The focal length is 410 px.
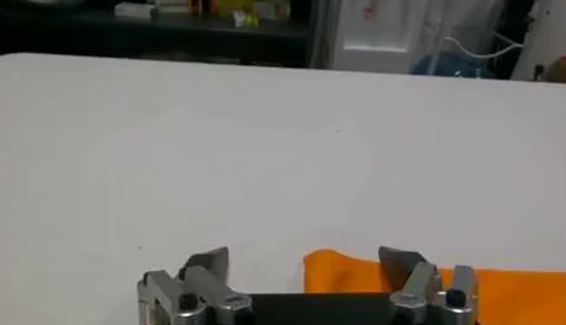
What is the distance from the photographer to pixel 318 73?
43.6 centimetres

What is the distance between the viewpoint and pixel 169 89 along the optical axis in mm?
384

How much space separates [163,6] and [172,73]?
4.187 feet

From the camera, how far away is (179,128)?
332mm

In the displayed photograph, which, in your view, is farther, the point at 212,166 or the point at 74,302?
the point at 212,166

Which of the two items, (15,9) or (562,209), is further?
(15,9)

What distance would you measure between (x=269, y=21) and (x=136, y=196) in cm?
139.6

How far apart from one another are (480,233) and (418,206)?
4.2 centimetres

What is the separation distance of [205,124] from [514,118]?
29.5 cm

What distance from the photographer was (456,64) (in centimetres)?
161.0

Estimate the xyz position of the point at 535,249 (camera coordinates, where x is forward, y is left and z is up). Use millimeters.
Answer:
(253, -161, -55)

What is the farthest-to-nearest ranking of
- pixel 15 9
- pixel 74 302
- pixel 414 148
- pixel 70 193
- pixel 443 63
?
pixel 443 63
pixel 15 9
pixel 414 148
pixel 70 193
pixel 74 302

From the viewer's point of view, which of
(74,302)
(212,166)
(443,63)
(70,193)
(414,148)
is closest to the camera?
(74,302)

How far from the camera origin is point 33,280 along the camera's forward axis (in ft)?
0.694

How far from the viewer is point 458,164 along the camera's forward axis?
321 millimetres

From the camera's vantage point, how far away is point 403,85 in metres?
0.428

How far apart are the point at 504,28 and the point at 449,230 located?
1.723 metres

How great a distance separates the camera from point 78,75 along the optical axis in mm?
392

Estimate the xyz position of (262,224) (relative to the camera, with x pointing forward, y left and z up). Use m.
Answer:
(0.255, 0.013, -0.039)

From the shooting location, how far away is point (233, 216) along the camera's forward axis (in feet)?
0.850

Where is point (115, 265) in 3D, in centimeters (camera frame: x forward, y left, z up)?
(22.3, 9.2, -5.6)

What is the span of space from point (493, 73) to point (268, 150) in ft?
5.319

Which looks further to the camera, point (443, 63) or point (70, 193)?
point (443, 63)
